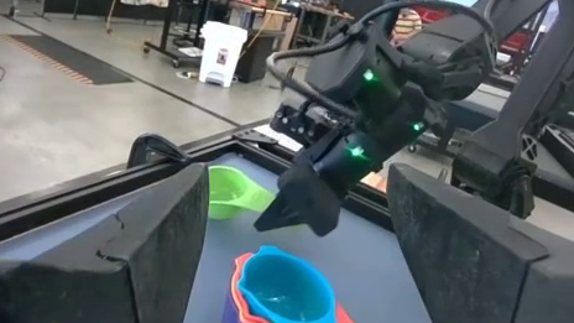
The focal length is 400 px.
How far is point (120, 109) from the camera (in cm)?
297.0
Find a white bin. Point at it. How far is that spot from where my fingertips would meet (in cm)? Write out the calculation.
Where the fingertips would meet: at (300, 179), depth ≈ 11.0 cm
White bin: at (225, 37), depth ≈ 402.5 cm
Ahead = object depth - fingertip depth = 402.5 - 11.0 = 391.5 cm
Right of the fingertips ≈ -38.7 cm
Down from the fingertips ≈ -74.2 cm
Distance = √(ahead² + right² + down²) = √(391.5² + (-38.7)² + (-74.2)²) = 400.3 cm
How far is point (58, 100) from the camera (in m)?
2.839
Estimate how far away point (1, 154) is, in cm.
203.1
